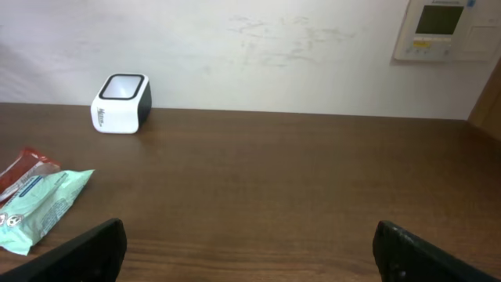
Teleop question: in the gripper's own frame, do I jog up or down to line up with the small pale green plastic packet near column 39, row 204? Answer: Down
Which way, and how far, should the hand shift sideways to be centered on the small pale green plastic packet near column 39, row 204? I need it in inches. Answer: Left by 9.2 inches
